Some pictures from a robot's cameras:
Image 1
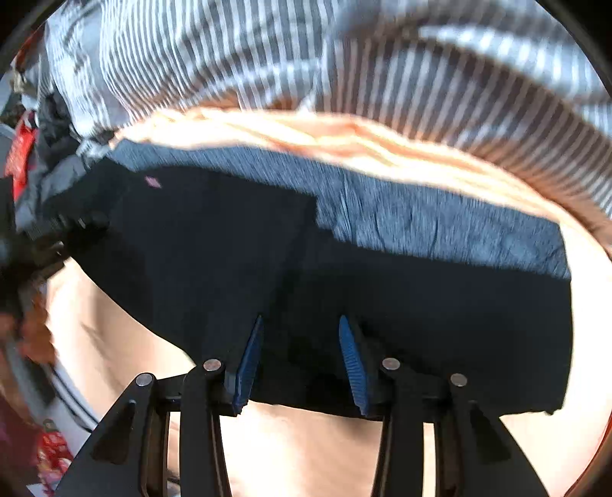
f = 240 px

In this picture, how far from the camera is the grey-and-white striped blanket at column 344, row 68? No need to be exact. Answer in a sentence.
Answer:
By my estimate, the grey-and-white striped blanket at column 344, row 68 is 0.15 metres from the camera.
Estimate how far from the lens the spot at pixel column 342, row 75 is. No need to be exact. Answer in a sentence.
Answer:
The picture puts the spot at pixel column 342, row 75 at a depth of 0.15 metres.
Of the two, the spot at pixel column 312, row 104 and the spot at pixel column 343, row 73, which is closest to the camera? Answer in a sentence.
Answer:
The nearer to the camera, of the spot at pixel column 312, row 104 and the spot at pixel column 343, row 73, is the spot at pixel column 343, row 73.
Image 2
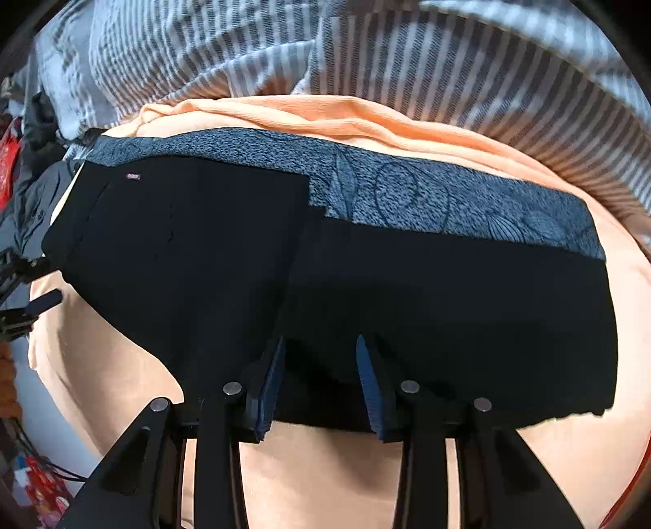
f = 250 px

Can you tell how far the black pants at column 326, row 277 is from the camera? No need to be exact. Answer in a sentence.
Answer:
The black pants at column 326, row 277 have a depth from the camera of 0.14 metres.
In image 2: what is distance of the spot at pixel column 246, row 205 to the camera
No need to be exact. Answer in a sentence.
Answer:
The camera is separated from the spot at pixel column 246, row 205 by 0.17 metres.
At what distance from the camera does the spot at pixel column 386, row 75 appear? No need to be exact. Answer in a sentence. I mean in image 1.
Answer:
In camera coordinates, the spot at pixel column 386, row 75 has a depth of 0.14 metres.
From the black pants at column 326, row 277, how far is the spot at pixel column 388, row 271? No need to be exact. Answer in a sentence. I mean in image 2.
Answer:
The real-world distance between the black pants at column 326, row 277 and the spot at pixel column 388, row 271 is approximately 0.04 metres.
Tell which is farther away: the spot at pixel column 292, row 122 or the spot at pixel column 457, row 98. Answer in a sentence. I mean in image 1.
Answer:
Looking at the spot at pixel column 292, row 122 and the spot at pixel column 457, row 98, the one further back is the spot at pixel column 292, row 122.
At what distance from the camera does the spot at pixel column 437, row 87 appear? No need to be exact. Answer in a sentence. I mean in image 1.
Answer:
The estimated depth of the spot at pixel column 437, row 87 from the camera is 0.13 metres.
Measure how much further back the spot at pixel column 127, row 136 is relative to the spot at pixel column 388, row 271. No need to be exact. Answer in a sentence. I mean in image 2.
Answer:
The depth gap between the spot at pixel column 388, row 271 and the farther spot at pixel column 127, row 136 is 0.11 metres.
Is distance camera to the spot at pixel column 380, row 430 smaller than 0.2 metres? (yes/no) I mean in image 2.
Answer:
Yes.
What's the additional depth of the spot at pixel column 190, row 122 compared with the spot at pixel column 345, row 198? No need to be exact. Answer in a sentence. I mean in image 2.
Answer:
Measured from the camera, the spot at pixel column 190, row 122 sits behind the spot at pixel column 345, row 198 by 0.07 metres.
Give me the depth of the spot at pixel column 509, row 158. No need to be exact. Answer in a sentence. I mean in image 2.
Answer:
The spot at pixel column 509, row 158 lies at roughly 0.16 metres from the camera.
